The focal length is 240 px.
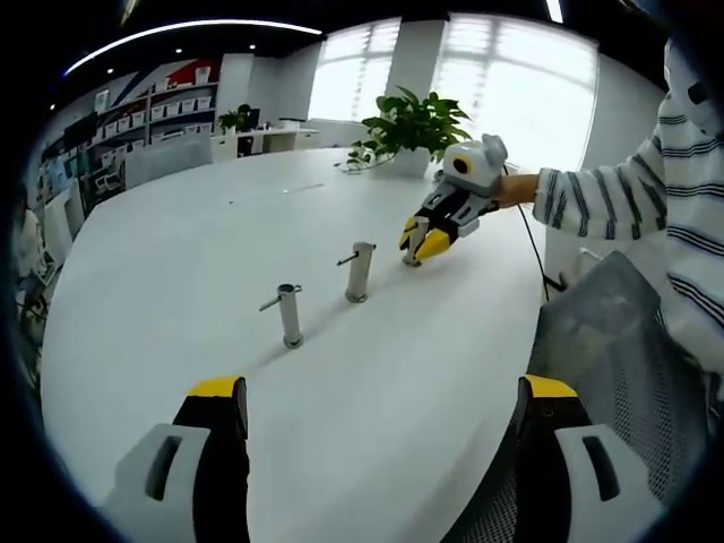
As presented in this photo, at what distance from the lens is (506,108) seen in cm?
166.5

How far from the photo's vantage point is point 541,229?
718mm

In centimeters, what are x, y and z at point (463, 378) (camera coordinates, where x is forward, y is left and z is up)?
(20.3, -8.1, -9.6)

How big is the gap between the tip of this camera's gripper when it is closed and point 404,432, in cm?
7.4

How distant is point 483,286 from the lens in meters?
0.335

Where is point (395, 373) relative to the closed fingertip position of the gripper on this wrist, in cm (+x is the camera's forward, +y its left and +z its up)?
(8.3, -1.2, -2.7)

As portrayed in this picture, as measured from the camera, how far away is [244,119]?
7.623 ft

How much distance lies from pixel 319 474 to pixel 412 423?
0.082 meters

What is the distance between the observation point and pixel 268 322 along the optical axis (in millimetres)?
217

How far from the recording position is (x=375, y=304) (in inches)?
10.48

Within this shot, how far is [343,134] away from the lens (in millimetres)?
3002

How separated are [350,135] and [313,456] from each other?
139.46 inches

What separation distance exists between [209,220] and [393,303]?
1.221ft

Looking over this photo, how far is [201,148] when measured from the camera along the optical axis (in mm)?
702

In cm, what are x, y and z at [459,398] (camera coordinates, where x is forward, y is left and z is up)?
(18.4, -7.3, -10.8)

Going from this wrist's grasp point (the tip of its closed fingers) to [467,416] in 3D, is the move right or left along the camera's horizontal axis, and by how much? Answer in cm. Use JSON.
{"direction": "right", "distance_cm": 7.4}

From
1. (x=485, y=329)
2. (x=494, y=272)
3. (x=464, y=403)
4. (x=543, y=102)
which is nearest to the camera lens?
(x=464, y=403)

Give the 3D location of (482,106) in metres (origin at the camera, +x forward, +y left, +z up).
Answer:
(1.804, -1.059, 1.715)

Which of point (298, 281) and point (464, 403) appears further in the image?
point (298, 281)

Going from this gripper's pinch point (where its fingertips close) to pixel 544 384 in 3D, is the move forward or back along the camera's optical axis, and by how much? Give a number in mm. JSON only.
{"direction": "back", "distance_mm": 21}

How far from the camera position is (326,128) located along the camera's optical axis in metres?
3.135

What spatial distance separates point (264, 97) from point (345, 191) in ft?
16.623

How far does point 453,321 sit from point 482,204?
159 millimetres

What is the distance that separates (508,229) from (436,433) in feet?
1.994

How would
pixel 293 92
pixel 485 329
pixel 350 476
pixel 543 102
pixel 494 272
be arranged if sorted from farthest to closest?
pixel 293 92
pixel 543 102
pixel 494 272
pixel 485 329
pixel 350 476

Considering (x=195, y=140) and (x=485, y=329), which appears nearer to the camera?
(x=485, y=329)

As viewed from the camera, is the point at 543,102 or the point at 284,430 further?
the point at 543,102
